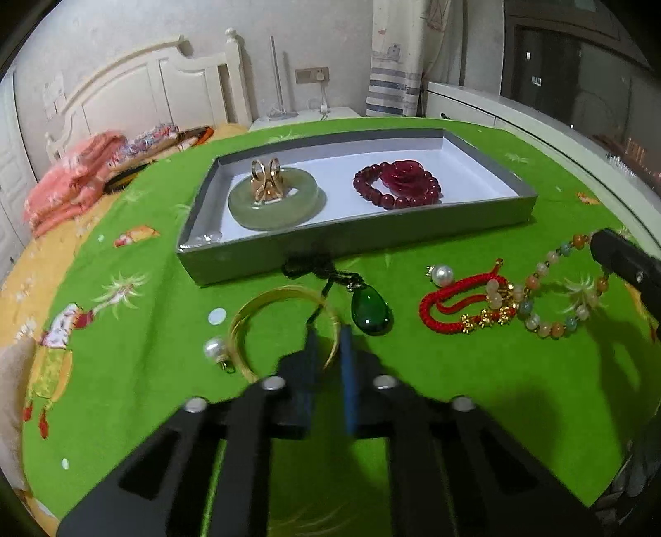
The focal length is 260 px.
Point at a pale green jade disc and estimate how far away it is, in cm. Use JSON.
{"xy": [294, 207], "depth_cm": 19.3}
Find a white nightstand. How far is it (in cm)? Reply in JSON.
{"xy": [341, 112], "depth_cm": 106.0}
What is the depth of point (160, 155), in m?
0.783
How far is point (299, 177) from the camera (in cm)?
21.4
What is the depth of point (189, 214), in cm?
16.8
